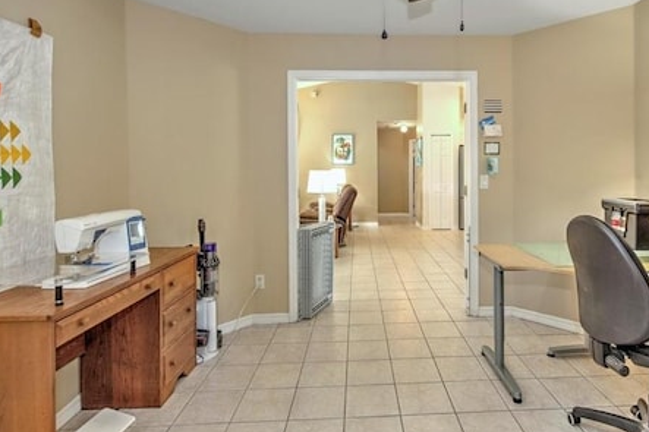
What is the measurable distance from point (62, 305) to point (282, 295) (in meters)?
2.06

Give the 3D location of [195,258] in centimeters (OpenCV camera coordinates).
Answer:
(-83, 26, 279)

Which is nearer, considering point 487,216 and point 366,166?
point 487,216

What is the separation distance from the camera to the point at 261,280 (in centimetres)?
360

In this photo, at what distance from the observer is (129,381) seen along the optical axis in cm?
246

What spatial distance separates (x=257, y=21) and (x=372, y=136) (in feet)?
20.9

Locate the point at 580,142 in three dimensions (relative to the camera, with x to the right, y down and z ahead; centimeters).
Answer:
(204, -58, 290)

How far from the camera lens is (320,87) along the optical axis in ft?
30.1

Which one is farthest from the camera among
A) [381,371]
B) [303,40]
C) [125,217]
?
[303,40]

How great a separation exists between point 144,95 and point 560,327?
3.63 meters

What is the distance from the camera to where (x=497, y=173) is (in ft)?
10.8

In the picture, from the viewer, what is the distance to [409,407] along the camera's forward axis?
2259 millimetres

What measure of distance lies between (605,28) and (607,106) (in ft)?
1.93

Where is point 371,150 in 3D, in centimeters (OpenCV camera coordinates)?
(115, -159, 929)

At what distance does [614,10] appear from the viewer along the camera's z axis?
8.56 feet

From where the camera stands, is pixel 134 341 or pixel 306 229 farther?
pixel 306 229

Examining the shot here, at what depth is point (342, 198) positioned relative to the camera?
6.63m

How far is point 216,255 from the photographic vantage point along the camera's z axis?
3.08m

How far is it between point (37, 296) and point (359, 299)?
2826mm

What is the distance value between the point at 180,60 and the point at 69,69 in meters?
0.86

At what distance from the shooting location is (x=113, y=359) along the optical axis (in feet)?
8.07

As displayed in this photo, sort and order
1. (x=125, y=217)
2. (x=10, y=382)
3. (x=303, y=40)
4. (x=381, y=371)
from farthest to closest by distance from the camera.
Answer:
(x=303, y=40)
(x=381, y=371)
(x=125, y=217)
(x=10, y=382)

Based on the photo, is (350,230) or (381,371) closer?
(381,371)
